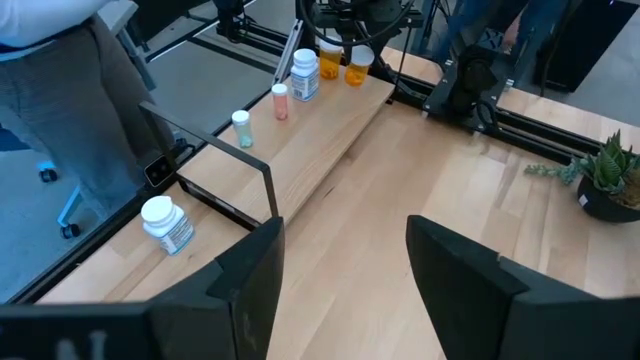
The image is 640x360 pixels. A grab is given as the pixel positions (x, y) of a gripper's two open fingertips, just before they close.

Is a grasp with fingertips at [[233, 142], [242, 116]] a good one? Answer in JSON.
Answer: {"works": true}

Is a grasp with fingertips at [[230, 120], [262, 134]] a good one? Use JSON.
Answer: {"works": true}

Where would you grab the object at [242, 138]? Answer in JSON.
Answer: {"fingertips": [[221, 128], [265, 130]]}

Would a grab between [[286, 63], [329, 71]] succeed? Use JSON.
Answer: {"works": true}

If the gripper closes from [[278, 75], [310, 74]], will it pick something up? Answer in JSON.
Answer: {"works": false, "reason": "finger_hits_object"}

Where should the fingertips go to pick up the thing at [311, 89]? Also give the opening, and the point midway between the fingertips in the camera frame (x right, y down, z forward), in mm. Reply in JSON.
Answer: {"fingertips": [[285, 71], [322, 70]], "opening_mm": 68, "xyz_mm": [-30, -196, 593]}

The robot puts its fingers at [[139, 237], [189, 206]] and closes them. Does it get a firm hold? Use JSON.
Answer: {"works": true}

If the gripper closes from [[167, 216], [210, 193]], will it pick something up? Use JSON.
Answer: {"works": false, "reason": "finger_hits_object"}

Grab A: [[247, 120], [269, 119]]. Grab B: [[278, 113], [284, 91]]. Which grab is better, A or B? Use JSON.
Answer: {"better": "B", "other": "misses"}

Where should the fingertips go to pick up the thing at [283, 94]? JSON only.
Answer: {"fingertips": [[267, 105], [292, 98]]}

